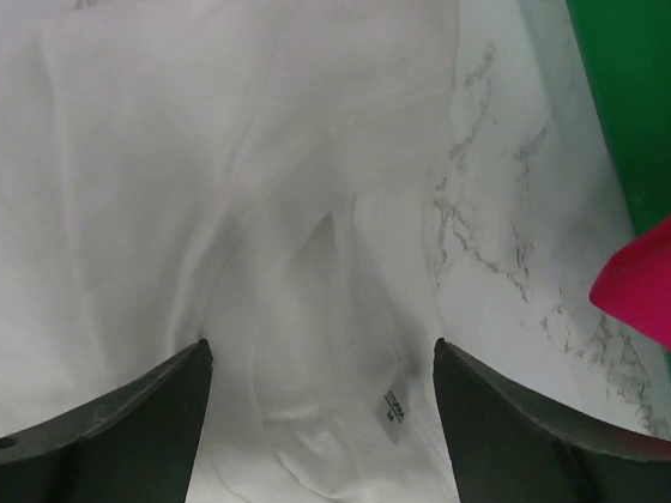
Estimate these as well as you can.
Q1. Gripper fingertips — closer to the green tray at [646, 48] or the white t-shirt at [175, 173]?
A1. the white t-shirt

